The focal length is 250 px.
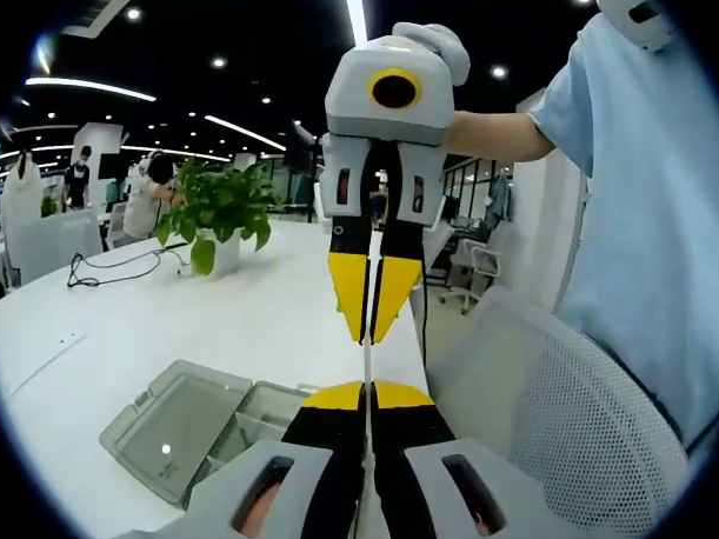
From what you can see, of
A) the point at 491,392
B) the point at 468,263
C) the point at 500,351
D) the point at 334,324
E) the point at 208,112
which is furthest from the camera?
the point at 208,112

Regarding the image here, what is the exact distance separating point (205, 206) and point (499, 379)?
0.668 metres

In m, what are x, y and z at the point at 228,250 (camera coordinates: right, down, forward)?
(-0.353, -0.053, 0.605)

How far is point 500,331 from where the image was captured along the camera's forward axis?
25.5cm

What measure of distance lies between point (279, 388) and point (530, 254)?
232.4cm

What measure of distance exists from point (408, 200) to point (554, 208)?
218.8 cm

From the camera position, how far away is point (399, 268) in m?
0.129

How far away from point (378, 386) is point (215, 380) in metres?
0.223

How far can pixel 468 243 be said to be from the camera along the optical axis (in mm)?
2544

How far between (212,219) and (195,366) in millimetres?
408

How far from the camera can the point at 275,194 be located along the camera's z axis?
651mm

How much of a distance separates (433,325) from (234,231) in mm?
1847

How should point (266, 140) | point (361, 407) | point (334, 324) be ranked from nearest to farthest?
1. point (361, 407)
2. point (334, 324)
3. point (266, 140)

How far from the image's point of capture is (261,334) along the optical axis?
0.380 metres

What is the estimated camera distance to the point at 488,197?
9.249 feet

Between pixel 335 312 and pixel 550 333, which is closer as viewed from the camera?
pixel 550 333

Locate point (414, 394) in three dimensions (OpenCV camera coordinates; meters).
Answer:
(0.022, 0.050, 0.088)

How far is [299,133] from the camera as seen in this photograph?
1811 mm

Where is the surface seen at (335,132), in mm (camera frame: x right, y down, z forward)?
(-16, -90, 145)

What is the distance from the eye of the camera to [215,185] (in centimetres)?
52.9

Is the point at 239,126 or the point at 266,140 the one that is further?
the point at 266,140

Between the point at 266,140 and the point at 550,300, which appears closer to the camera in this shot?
the point at 550,300

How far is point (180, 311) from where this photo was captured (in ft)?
1.279
